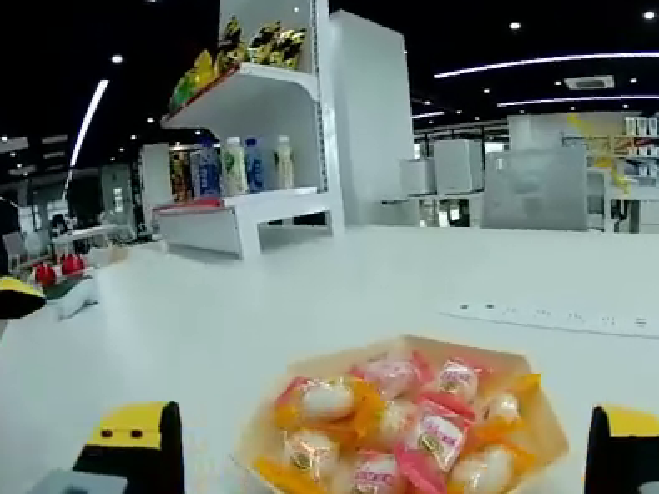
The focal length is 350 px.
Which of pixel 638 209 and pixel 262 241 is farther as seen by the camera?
pixel 638 209

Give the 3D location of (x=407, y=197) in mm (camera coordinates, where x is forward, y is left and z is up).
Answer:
(2686, -609, 386)

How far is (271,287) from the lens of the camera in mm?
652

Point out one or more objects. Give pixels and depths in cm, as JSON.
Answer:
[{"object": "shared bowl", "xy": [401, 449], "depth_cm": 15.8}]

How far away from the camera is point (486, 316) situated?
39.7 cm

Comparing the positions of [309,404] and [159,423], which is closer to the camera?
[159,423]

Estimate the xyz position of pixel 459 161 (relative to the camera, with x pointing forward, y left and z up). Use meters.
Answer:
(2.308, -0.906, 0.611)

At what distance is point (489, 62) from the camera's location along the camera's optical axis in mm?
4260

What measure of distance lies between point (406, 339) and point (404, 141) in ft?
10.696

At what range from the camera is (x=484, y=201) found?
1380mm

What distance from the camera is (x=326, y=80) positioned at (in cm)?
108.2

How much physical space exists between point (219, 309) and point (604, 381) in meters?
0.542

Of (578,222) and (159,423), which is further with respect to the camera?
(578,222)

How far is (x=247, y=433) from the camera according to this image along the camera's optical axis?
20.4 centimetres

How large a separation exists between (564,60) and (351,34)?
364.0cm

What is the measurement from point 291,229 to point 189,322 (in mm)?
938

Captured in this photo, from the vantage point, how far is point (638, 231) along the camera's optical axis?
1.524 metres

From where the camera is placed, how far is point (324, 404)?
204mm
